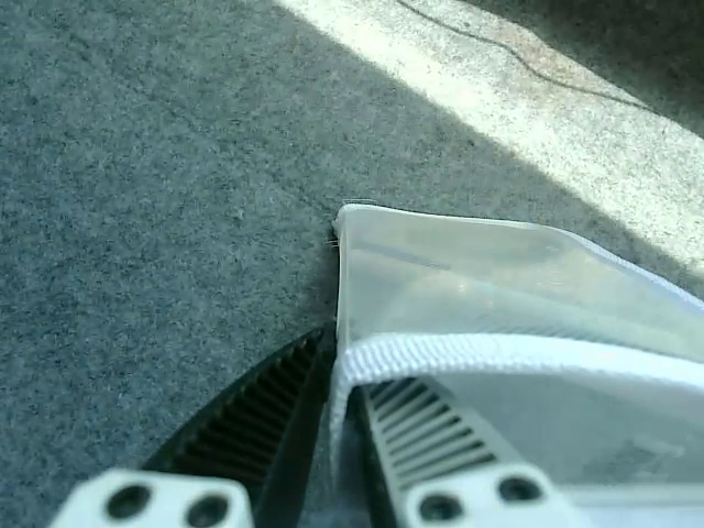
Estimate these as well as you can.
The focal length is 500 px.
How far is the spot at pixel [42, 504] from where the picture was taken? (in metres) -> That's 0.240 metres.
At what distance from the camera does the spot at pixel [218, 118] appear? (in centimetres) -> 30.4 centimetres from the camera.
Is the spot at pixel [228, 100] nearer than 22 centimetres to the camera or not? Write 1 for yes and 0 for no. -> 0
